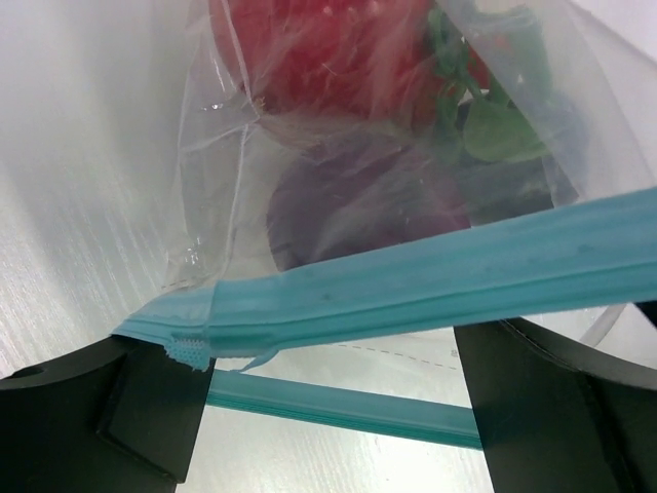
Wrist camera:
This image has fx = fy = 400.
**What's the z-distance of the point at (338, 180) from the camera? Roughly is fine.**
In this image, the depth of the point at (338, 180) is roughly 19 cm.

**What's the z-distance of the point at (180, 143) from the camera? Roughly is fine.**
In this image, the depth of the point at (180, 143) is roughly 16 cm.

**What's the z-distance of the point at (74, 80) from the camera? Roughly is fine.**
In this image, the depth of the point at (74, 80) is roughly 14 cm.

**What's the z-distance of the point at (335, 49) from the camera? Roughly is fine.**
In this image, the depth of the point at (335, 49) is roughly 17 cm.

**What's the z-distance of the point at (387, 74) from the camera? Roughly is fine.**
In this image, the depth of the point at (387, 74) is roughly 18 cm.

